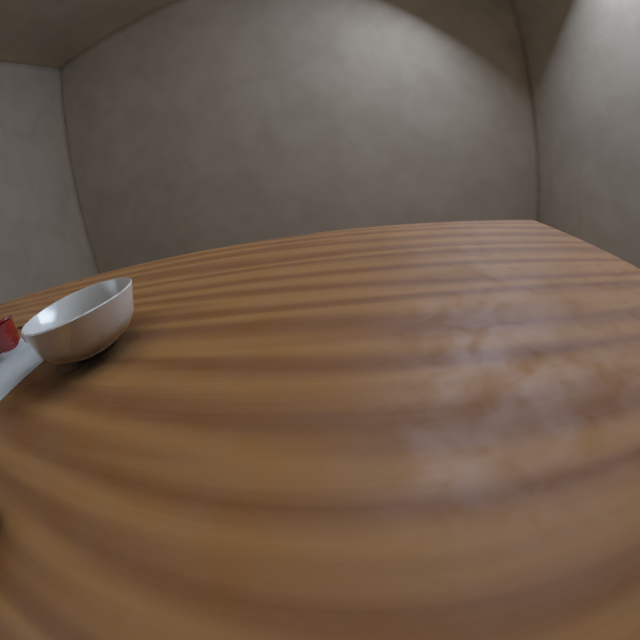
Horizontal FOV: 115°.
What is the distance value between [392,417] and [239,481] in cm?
8.4

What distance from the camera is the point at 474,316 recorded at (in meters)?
0.239

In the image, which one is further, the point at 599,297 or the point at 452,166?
the point at 452,166

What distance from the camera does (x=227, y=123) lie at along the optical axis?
235.1 centimetres

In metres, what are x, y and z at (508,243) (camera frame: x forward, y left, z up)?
(0.415, -0.286, 0.116)

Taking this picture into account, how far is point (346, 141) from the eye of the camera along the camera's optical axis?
7.783 ft

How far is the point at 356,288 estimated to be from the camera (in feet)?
1.073

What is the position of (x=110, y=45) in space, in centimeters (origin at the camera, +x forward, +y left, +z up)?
(190.2, 218.1, 285.8)

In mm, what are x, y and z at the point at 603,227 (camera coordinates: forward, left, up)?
(1546, -1997, 651)

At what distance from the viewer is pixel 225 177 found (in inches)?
101.71

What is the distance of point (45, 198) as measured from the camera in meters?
2.243

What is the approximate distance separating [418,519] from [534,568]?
0.170 ft

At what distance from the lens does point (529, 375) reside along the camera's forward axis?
0.539ft

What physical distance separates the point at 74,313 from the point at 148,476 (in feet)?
0.944

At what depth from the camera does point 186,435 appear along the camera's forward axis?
164mm

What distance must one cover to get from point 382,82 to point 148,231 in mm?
2630

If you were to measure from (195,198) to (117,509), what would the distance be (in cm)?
304.5

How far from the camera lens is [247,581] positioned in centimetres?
8.8

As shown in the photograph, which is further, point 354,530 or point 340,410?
point 340,410

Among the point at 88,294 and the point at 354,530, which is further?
the point at 88,294

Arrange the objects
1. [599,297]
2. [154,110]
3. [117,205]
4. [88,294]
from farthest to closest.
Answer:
[117,205], [154,110], [88,294], [599,297]

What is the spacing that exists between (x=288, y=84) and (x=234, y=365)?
9.208 ft

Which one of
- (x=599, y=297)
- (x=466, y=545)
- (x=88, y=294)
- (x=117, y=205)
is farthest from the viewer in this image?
(x=117, y=205)
